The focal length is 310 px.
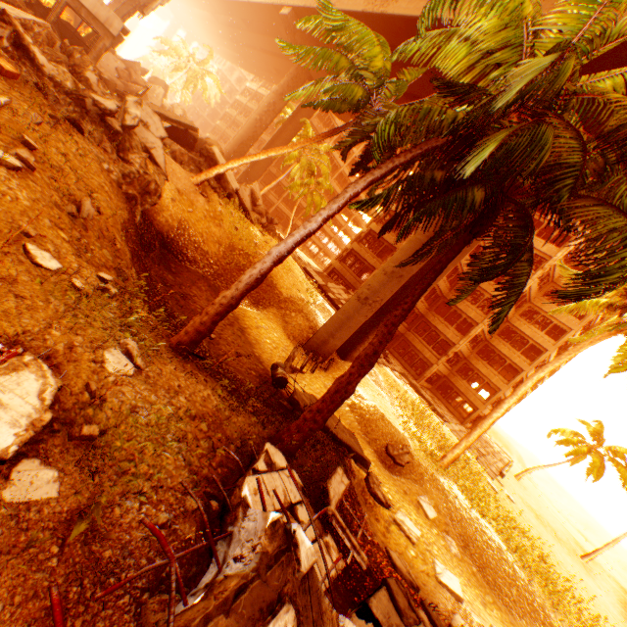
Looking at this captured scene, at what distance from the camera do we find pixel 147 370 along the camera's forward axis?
188 inches

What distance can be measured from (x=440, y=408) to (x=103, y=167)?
102 feet

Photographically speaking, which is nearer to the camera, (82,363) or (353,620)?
(82,363)

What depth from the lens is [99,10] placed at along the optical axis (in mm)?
13266

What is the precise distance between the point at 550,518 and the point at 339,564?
3792cm

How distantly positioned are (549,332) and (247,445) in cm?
4383

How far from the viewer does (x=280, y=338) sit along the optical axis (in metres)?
17.2

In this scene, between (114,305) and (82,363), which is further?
(114,305)

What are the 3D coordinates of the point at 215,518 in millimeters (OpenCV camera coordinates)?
(-1254, 2615, 3994)

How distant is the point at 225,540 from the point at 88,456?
1791mm

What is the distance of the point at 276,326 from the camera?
18391 mm

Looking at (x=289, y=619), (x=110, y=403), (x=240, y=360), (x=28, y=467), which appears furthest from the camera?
(x=240, y=360)

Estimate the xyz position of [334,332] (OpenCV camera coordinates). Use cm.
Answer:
(119, 108, 1777)

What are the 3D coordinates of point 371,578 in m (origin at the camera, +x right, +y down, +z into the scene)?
(1.20, 5.45, 6.45)

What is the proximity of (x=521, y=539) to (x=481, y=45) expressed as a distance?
22.0 m

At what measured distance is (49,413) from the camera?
118 inches

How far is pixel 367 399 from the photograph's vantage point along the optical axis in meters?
17.0

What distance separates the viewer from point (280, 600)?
2.52 m

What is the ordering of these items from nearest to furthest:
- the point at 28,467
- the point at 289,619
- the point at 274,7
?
the point at 289,619 < the point at 28,467 < the point at 274,7

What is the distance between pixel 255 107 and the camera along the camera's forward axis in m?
55.2

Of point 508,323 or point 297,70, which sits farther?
point 508,323

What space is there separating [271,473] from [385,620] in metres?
3.47

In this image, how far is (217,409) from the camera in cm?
562
